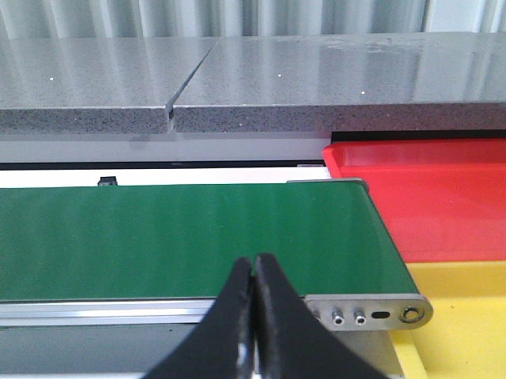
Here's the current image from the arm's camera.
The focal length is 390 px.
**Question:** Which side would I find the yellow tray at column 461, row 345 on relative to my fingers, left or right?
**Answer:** Right

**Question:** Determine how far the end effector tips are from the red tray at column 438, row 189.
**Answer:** 0.448 meters

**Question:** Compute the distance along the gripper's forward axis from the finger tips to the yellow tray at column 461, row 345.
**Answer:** 0.136 meters

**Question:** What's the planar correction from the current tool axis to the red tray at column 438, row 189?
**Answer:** 0.232 meters right / 0.115 meters down

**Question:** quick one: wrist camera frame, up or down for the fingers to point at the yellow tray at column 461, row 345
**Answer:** Down

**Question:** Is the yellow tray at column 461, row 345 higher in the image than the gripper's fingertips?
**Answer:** No

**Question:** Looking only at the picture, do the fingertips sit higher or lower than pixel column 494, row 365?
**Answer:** Higher

